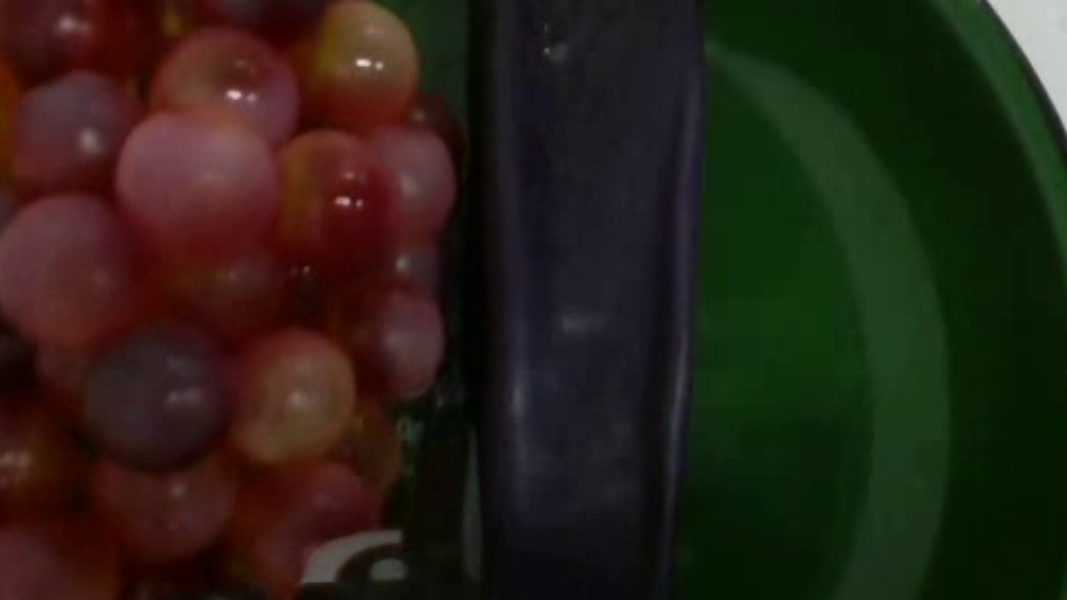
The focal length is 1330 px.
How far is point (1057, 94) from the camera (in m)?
0.251
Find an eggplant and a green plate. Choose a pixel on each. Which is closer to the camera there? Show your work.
Eggplant: pixel (585, 275), depth ≈ 20.7 cm
Green plate: pixel (884, 322), depth ≈ 24.1 cm
Comparison: 20.7 < 24.1
Closer: eggplant
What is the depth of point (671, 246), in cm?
20.9
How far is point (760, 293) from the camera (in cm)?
24.2
